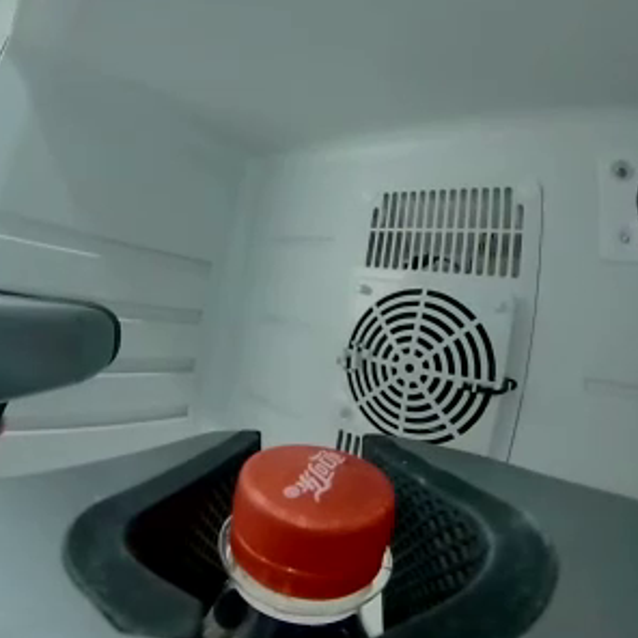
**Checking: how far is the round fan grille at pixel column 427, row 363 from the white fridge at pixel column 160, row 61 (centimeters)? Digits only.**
21.4

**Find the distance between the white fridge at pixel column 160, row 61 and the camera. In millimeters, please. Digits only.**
149

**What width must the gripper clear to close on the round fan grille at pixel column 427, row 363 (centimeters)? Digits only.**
8.3

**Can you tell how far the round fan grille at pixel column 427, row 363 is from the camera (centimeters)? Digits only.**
15.7

